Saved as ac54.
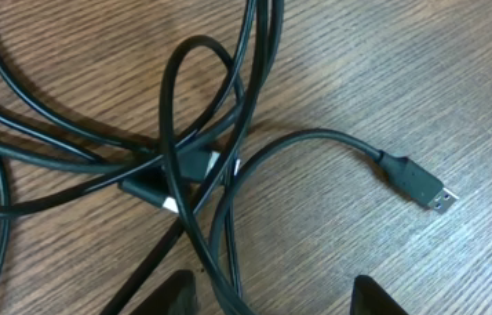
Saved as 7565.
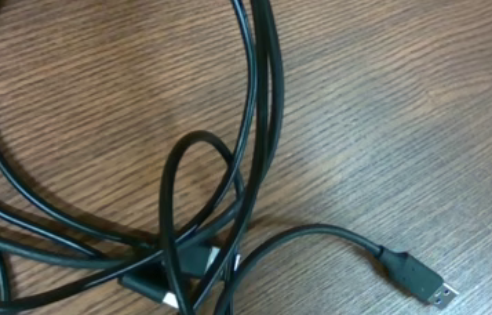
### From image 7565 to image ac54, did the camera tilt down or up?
Down.

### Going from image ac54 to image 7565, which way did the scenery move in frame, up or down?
Down.

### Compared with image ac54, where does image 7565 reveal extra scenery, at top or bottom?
Top.

